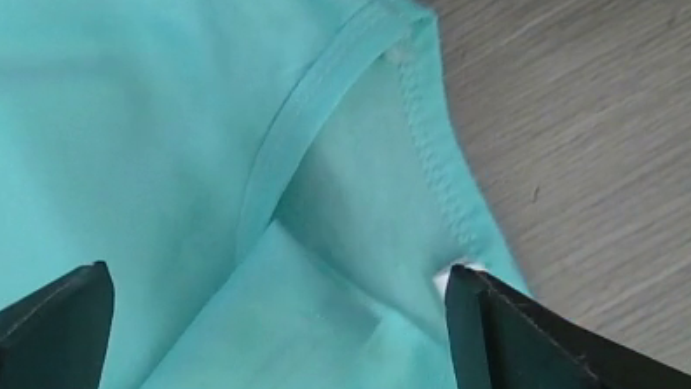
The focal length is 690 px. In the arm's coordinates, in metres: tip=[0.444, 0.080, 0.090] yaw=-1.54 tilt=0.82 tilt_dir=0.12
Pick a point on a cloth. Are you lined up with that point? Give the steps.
Cloth: pixel (42, 39)
Going straight down, the gripper lands at: (302, 247)
Error right in the image ≈ -0.083 m
Error up in the image ≈ 0.066 m
Image right, in the arm's axes = (cos(yaw), sin(yaw)) = (cos(-1.54), sin(-1.54)) = (0.031, -1.000)
Image up, in the arm's axes = (-sin(yaw), cos(yaw)) = (1.000, 0.031)
Move = error right * image right + error up * image up = -0.083 * (0.031, -1.000) + 0.066 * (1.000, 0.031) = (0.063, 0.085) m
New position = tip + move = (0.444, 0.080) + (0.063, 0.085) = (0.507, 0.165) m
Length of the move = sqrt(0.063^2 + 0.085^2) = 0.106 m
Lined up (within 0.02 m)? 0.106 >= 0.02, so no
